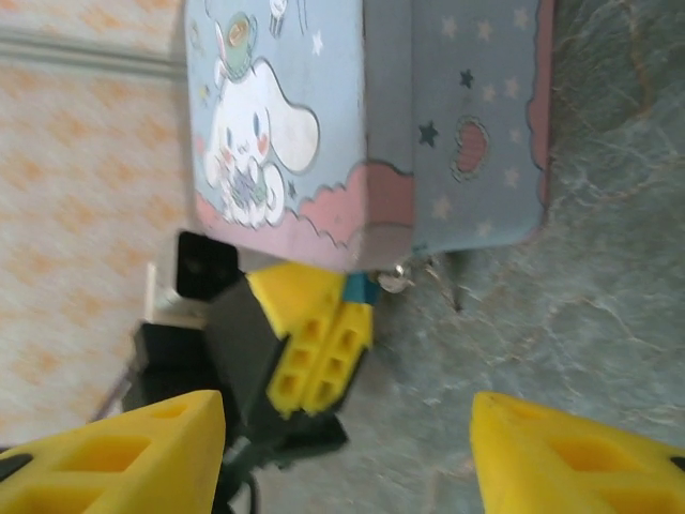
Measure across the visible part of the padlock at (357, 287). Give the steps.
Physical span ~ 1.4 cm
Edges: (344, 286), (378, 290)
Span in pixels = sqrt((378 - 344)**2 + (290 - 286)**2) = 34 px
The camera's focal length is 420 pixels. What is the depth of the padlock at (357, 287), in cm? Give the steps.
Distance from the camera = focal length * physical span / span in pixels = 420 * 1.4 / 34 = 17.3 cm
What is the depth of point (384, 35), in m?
0.098
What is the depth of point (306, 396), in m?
0.173
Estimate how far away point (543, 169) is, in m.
0.133
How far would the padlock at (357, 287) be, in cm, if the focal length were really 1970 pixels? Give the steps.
Distance from the camera = focal length * physical span / span in pixels = 1970 * 1.4 / 34 = 81.1 cm
